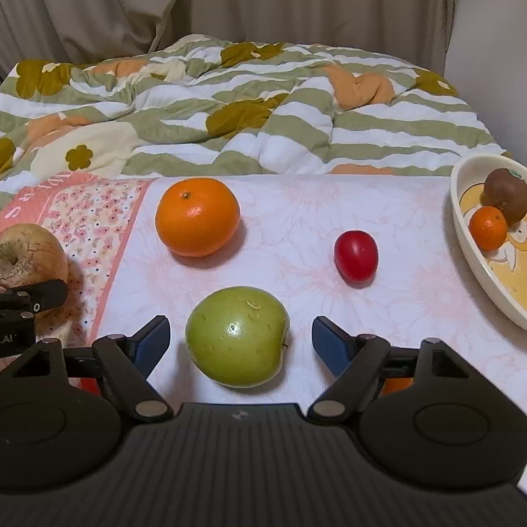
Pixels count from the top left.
In a camera coordinate system whose z axis points into the scene, would the small red fruit at (355,255) sit at a lower z than the green apple?
no
To get the green apple sharp after focusing on the small red fruit at (355,255), would the focus have to move closer in?
yes
In a horizontally mirrored copy of this shot, the small red fruit at (355,255) sits on which side of the green apple, left or right?
left
If someone viewed this photo upside down, would the green apple look lower than the small red fruit at (355,255) to them?
no
If the photo were rotated 90 degrees clockwise, would the green apple appear below or above the small red fruit at (355,255)?
above
